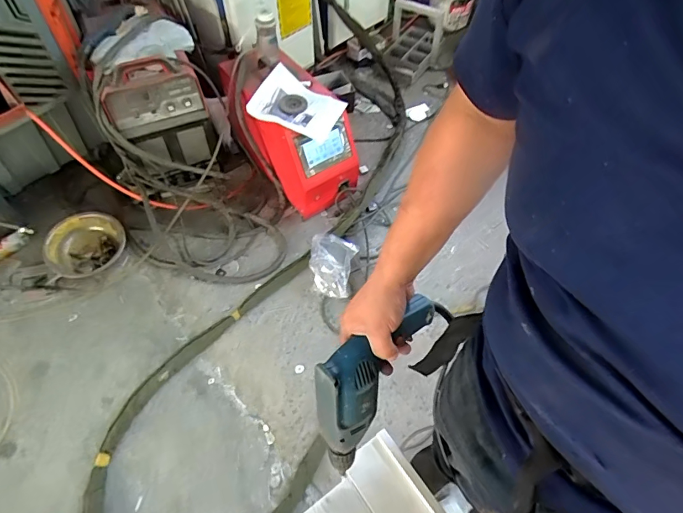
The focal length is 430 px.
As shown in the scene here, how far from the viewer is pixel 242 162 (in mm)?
1831

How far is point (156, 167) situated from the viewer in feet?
5.199

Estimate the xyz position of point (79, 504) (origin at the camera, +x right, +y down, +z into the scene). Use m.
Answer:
(-0.723, 0.683, 1.183)

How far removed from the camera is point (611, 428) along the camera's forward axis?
276 millimetres

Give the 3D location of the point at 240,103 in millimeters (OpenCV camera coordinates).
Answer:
(-365, -555, 1553)

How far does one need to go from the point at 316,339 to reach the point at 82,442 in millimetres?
761

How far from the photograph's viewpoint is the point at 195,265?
156.5 cm

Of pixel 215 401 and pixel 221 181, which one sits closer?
pixel 215 401

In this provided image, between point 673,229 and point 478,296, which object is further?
point 478,296

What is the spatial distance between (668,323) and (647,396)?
2.17 inches

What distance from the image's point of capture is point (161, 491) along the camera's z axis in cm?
117.6

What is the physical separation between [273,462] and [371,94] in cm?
178.8

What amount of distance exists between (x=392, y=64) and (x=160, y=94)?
1.445 meters

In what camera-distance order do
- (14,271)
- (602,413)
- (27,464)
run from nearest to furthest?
(602,413) → (27,464) → (14,271)

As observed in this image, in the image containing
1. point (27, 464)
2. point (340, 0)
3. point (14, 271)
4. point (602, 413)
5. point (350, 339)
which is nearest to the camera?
point (602, 413)

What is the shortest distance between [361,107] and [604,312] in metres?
2.073

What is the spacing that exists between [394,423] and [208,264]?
2.794 ft

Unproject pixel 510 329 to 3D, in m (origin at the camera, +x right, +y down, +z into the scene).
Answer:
(0.140, 0.061, 0.357)

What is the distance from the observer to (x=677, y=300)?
21.8cm

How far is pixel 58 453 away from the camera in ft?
4.125

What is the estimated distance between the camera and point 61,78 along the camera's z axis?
142.6cm

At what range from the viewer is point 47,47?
53.20 inches

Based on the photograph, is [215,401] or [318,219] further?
[318,219]
